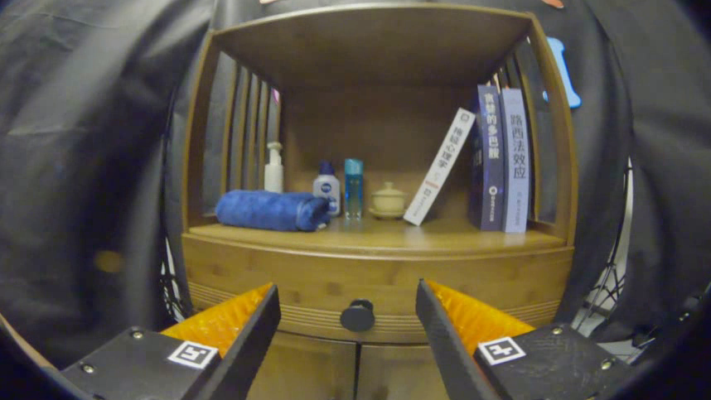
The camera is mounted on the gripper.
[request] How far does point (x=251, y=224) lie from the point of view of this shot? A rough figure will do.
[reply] Estimated at 39 centimeters.
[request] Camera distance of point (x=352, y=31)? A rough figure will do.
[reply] The camera is 37 centimeters from point (x=352, y=31).
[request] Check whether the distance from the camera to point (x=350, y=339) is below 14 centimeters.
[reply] nope
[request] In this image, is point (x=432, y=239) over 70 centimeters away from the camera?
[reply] nope
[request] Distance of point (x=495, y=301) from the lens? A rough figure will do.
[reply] Roughly 27 centimeters from the viewpoint.
